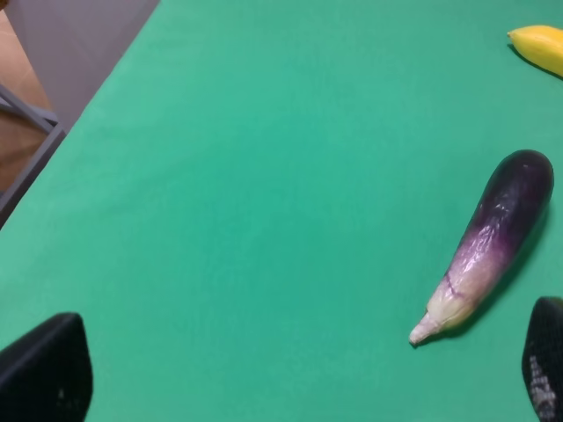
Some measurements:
Input: Suppose the image is a map with north at the bottom. Is the banana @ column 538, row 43 north of the eggplant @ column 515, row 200?
Output: no
Input: Turn this picture through a full turn: is the banana then on the left or right of it?
Output: right
Input: Moving the banana away from the photo's centre by pulling: which side is the puller on, right or left?
Output: right
